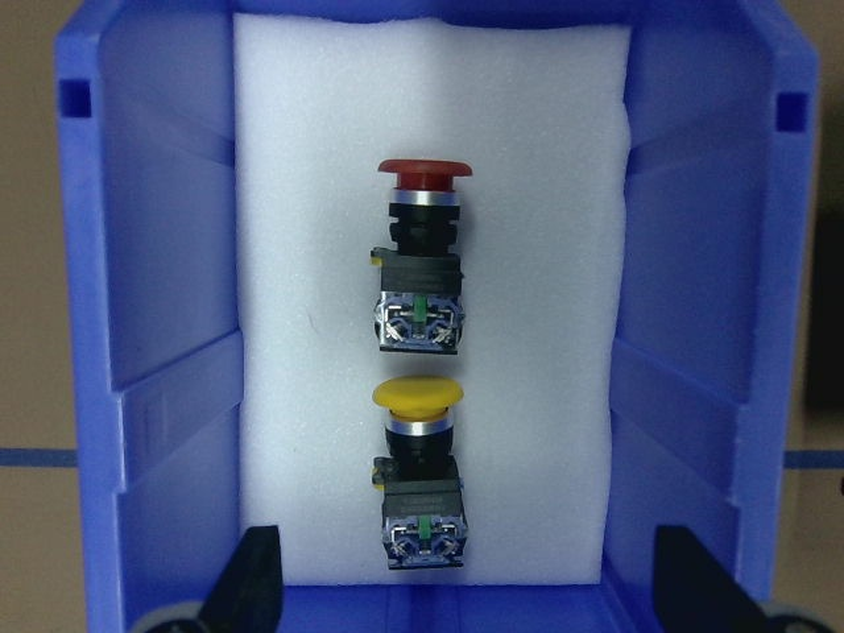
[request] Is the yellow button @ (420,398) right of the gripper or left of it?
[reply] left
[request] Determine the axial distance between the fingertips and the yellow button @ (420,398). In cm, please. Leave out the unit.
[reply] 9.5
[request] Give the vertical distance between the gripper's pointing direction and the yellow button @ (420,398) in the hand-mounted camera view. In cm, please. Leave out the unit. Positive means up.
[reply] +1.4
